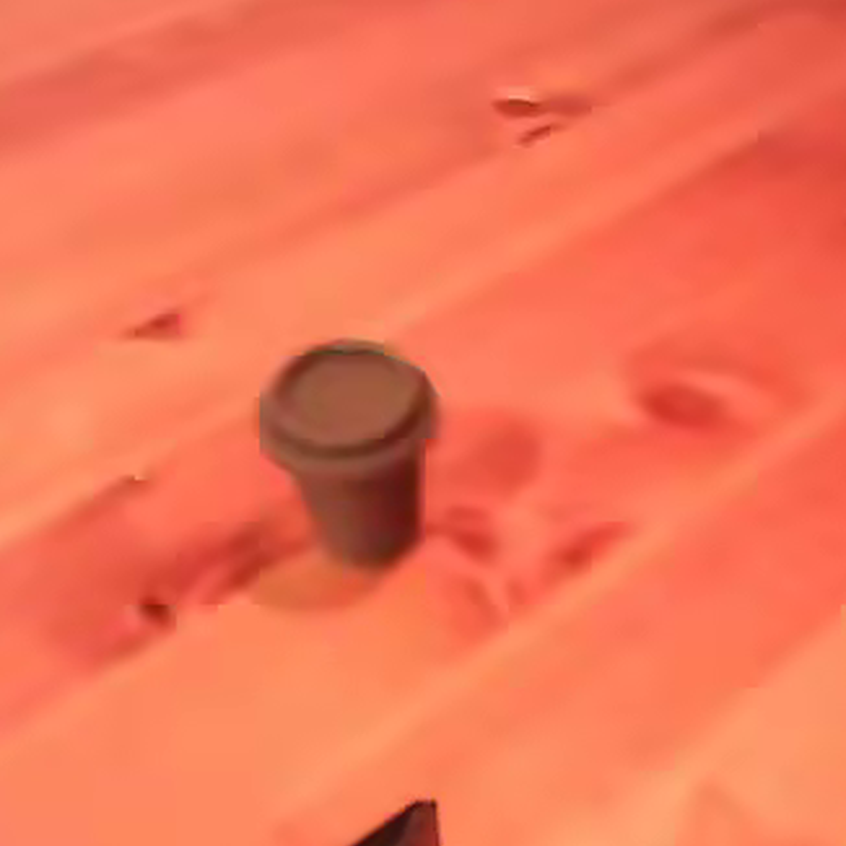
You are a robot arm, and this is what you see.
**Question:** Does the small dark brown coffee capsule have a width larger than 0.6 inches?
**Answer:** Yep.

